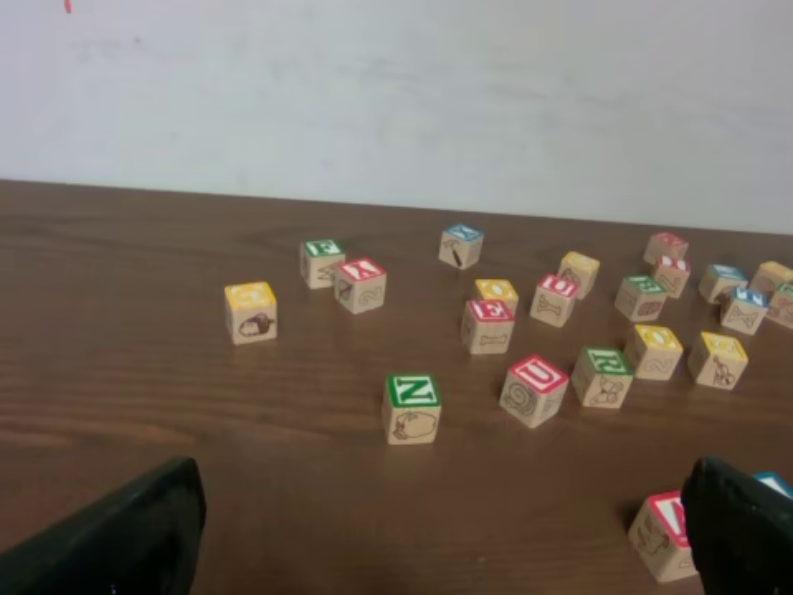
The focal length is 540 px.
Lining my fingers up with the green-printed cube at pixel (603, 374) takes a sideways move of 109 millimetres to the right.
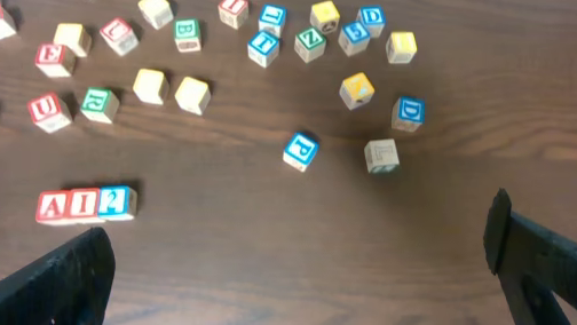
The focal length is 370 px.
Lining my fingers up with the green-printed cube at pixel (99, 106) takes a sideways move of 226 millimetres to the left.
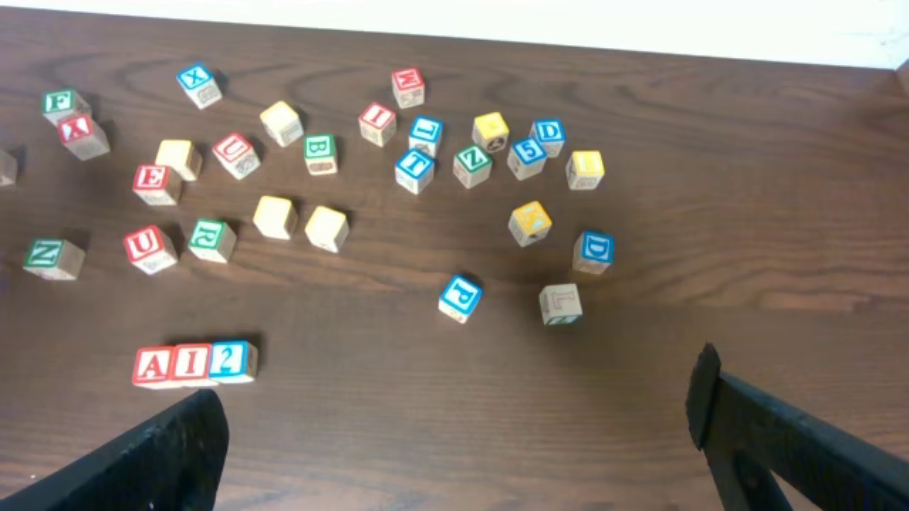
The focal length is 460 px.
Lining my fingers up with the yellow cube at pixel (276, 217) takes a sideways move of 170 millimetres to the left.
